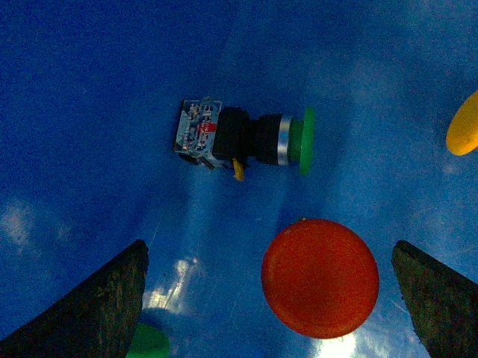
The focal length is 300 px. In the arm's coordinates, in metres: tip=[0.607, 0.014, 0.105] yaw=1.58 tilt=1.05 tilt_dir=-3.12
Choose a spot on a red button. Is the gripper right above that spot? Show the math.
Red button: at (320, 278)
Going straight down, the gripper lands at: (269, 236)
Error right in the image: about 0.015 m
Error up in the image: about -0.015 m
Image right, in the arm's axes = (cos(yaw), sin(yaw)) = (cos(1.58), sin(1.58)) = (-0.009, 1.000)
Image up, in the arm's axes = (-sin(yaw), cos(yaw)) = (-1.000, -0.009)
Move = error right * image right + error up * image up = 0.015 * (-0.009, 1.000) + (-0.015) * (-1.000, -0.009) = (0.015, 0.015) m
New position = tip + move = (0.607, 0.014) + (0.015, 0.015) = (0.622, 0.029) m
Length of the move = sqrt(0.015^2 + 0.015^2) = 0.021 m
Lined up (within 0.02 m)? 0.021 >= 0.02, so no
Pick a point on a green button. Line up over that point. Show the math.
Green button: at (246, 139)
Going straight down, the gripper lands at: (269, 236)
Error right in the image: about -0.007 m
Error up in the image: about 0.072 m
Image right, in the arm's axes = (cos(yaw), sin(yaw)) = (cos(1.58), sin(1.58)) = (-0.009, 1.000)
Image up, in the arm's axes = (-sin(yaw), cos(yaw)) = (-1.000, -0.009)
Move = error right * image right + error up * image up = -0.007 * (-0.009, 1.000) + 0.072 * (-1.000, -0.009) = (-0.072, -0.008) m
New position = tip + move = (0.607, 0.014) + (-0.072, -0.008) = (0.535, 0.006) m
Length of the move = sqrt((-0.072)^2 + (-0.008)^2) = 0.072 m
Lined up already (within 0.02 m)? 0.072 >= 0.02, so no
